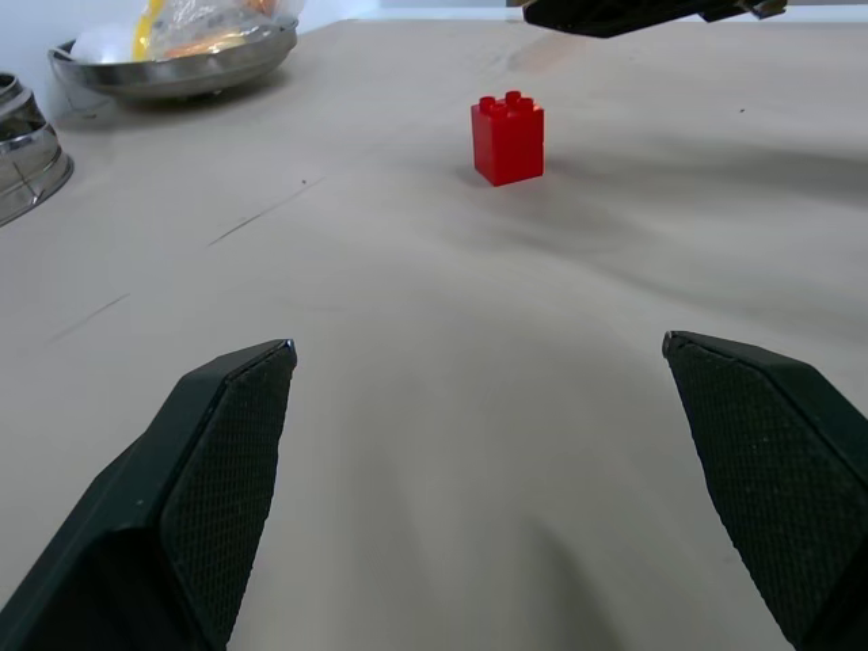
Is the red cube at (507, 136) more than 2 cm wide, edge to edge? (Y/N)
Answer:
Y.
